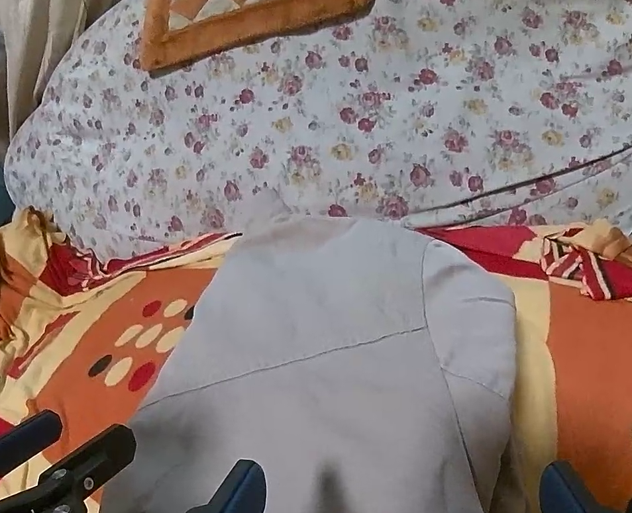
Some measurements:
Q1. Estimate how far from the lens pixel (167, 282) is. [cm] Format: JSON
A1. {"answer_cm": 53.4}

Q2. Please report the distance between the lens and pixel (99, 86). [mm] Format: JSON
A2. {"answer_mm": 673}

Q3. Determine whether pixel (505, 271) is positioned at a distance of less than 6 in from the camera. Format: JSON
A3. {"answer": false}

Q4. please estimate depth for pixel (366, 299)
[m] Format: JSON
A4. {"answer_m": 0.216}

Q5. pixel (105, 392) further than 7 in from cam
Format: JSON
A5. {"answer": true}

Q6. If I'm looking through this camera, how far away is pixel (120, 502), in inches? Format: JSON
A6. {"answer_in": 6.5}

